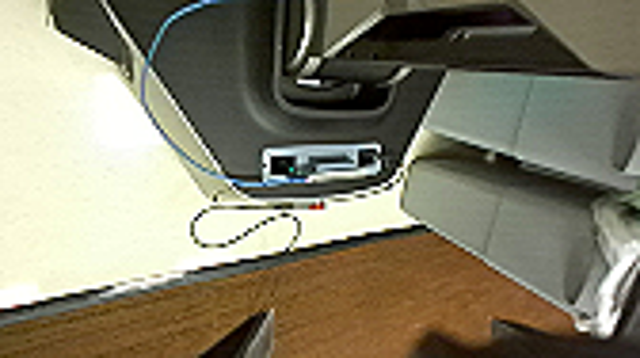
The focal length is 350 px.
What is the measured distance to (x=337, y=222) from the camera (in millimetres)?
1079

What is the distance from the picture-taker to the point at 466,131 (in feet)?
3.170

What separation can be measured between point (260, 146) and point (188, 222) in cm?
45.4

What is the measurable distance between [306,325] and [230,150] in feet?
2.790

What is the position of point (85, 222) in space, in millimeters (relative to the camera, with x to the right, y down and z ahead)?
(-494, 92, 729)

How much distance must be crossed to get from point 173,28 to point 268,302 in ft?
2.727

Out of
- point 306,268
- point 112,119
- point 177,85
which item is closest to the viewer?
point 177,85

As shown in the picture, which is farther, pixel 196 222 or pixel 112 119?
pixel 196 222

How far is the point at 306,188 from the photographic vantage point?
21.03 inches

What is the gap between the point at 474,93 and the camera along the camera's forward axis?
0.943 meters

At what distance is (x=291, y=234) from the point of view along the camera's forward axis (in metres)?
0.980

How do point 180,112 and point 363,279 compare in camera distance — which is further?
point 363,279

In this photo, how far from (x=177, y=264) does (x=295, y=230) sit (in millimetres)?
319

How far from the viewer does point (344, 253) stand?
3.737 ft

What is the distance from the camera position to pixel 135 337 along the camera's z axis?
0.842m

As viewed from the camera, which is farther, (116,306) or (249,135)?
(116,306)

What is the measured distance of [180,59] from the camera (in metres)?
0.407

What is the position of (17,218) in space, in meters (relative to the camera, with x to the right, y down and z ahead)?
(-0.588, 0.077, 0.670)

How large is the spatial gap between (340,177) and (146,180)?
1.539 feet

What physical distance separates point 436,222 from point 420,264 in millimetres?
362

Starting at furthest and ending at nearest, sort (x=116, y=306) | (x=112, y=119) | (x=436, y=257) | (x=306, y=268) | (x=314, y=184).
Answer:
(x=436, y=257), (x=306, y=268), (x=116, y=306), (x=112, y=119), (x=314, y=184)

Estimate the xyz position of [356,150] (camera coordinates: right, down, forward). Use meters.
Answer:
(0.060, -0.048, 0.577)

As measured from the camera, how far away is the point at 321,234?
3.468ft
